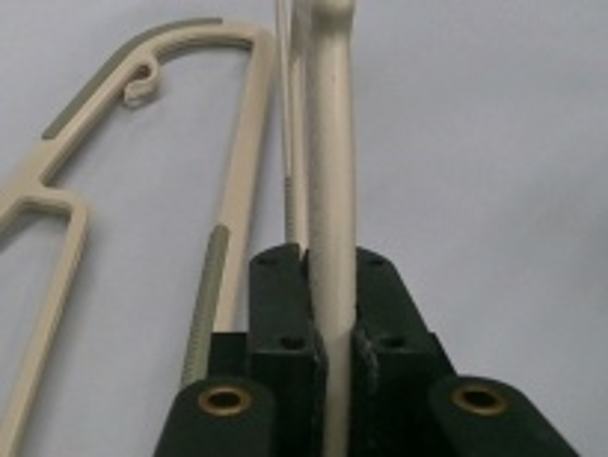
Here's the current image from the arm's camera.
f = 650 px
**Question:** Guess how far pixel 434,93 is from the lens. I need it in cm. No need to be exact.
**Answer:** 34 centimeters.

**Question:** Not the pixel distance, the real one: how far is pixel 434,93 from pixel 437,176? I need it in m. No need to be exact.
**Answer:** 0.06 meters.

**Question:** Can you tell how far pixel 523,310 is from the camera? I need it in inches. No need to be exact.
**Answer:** 10 inches.

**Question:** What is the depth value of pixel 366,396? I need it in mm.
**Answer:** 81 millimeters.

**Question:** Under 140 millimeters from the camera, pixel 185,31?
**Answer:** No.

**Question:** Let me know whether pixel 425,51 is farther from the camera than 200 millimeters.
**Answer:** Yes.

